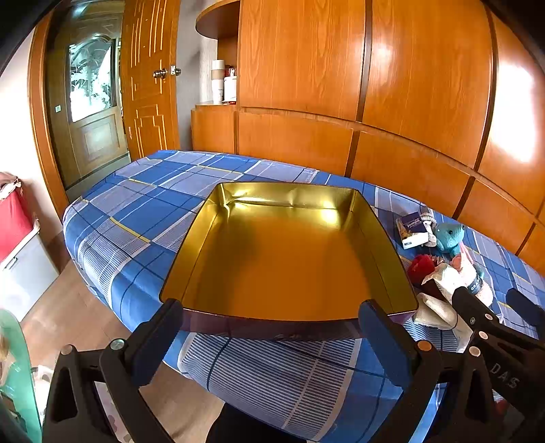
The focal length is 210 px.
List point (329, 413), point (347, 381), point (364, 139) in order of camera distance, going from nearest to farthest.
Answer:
point (329, 413), point (347, 381), point (364, 139)

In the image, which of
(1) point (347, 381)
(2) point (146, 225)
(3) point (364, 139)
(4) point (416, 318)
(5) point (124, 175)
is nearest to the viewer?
(1) point (347, 381)

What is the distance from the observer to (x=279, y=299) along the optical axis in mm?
252

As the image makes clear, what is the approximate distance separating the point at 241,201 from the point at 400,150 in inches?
17.58

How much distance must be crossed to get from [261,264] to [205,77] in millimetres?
1343

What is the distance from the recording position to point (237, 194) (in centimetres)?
40.3

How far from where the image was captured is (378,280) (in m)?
0.27

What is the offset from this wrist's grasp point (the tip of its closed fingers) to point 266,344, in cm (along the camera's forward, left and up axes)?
(7.1, 0.4, -7.9)

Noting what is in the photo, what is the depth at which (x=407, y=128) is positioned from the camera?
411mm

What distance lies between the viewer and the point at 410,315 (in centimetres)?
17.9

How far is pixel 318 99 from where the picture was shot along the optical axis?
477mm

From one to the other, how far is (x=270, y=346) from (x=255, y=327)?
38 mm

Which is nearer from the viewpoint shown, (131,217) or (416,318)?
(416,318)

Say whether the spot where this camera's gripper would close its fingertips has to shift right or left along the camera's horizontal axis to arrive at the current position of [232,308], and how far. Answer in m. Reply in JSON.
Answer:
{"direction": "left", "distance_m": 0.046}

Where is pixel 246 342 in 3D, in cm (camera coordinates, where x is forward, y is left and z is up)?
(20.3, 2.6, -11.2)

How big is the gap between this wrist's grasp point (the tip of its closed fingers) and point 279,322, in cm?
6.1

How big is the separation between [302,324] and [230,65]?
1220mm

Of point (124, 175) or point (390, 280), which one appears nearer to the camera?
point (390, 280)

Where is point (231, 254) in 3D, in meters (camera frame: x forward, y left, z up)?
(0.310, 0.059, -0.025)

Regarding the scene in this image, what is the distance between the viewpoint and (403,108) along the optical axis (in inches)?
15.14

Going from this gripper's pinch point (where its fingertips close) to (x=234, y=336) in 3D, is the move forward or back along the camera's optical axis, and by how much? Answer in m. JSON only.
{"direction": "forward", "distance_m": 0.074}

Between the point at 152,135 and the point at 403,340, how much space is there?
1.57 metres

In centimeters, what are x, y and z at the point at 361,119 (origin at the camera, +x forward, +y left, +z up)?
(46.2, -24.5, 31.9)

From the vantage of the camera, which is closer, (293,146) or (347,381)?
(347,381)

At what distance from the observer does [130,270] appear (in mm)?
266

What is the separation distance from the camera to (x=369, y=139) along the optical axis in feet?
1.58

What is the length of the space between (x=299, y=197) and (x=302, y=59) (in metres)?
0.41
